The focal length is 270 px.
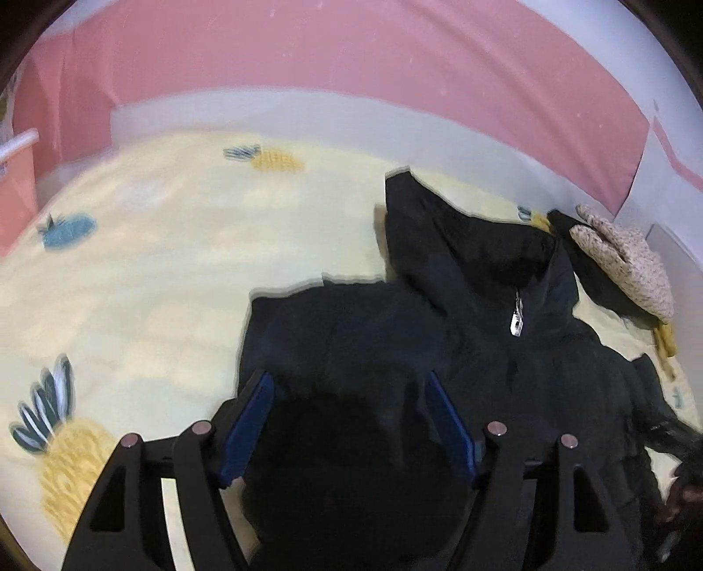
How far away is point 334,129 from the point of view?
0.534m

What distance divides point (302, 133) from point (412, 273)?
1.625ft

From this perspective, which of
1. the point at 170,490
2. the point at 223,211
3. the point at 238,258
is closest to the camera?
the point at 170,490

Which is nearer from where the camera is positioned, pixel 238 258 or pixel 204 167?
pixel 238 258

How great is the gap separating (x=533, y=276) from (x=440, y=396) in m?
0.257

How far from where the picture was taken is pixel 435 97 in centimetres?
46.4

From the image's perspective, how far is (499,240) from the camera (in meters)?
0.324

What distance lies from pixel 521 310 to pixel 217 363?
0.290m

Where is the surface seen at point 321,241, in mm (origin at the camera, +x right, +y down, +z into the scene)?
(-32, -74, 327)

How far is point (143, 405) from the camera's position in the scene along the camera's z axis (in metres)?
0.138

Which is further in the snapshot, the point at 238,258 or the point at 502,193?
the point at 502,193

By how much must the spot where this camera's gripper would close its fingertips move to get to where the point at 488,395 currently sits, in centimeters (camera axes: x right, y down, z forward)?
(11.3, 4.1, 5.5)

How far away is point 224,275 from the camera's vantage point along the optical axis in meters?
0.247

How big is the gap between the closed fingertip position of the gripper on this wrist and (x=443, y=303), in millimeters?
136

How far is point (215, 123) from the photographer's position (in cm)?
50.0

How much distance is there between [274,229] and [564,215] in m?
0.783

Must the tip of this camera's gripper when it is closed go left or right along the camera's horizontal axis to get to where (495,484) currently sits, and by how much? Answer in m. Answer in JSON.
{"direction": "right", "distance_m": 0.037}

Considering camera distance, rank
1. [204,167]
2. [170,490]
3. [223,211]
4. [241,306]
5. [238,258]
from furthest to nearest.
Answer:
[204,167]
[223,211]
[238,258]
[241,306]
[170,490]

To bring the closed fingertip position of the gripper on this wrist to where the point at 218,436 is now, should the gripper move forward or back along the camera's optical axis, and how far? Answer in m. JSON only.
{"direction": "back", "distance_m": 0.062}

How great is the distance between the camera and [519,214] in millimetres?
596

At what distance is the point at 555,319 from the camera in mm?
248

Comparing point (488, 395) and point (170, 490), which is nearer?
point (170, 490)

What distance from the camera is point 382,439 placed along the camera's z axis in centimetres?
12.4

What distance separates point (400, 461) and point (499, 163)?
2.372 feet

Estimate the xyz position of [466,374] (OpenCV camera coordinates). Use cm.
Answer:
(9.4, 5.8, 19.4)

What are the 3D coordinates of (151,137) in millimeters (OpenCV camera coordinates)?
(-524, -437, 477)

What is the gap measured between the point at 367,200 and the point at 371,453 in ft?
1.327
